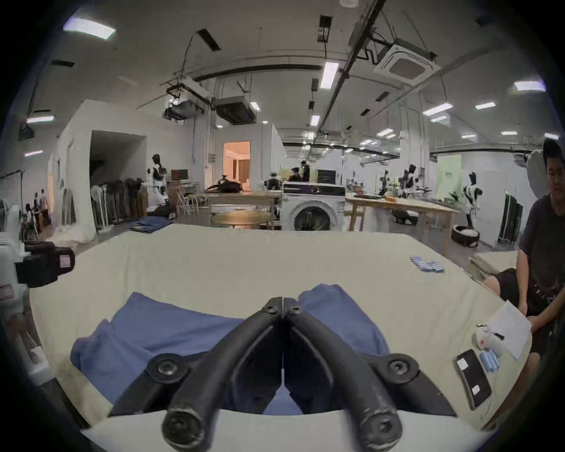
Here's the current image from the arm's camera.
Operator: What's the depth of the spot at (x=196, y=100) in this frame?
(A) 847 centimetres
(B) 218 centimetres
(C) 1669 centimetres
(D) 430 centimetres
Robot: (D)
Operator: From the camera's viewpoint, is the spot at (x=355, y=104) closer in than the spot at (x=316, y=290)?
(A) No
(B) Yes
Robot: (A)
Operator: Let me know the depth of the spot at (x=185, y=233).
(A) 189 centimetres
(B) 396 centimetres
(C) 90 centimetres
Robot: (C)
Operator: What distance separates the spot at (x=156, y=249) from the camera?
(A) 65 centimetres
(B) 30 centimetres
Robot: (A)
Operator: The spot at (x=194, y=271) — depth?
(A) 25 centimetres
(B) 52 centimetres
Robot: (B)
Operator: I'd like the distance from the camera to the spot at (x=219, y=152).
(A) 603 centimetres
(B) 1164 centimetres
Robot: (A)
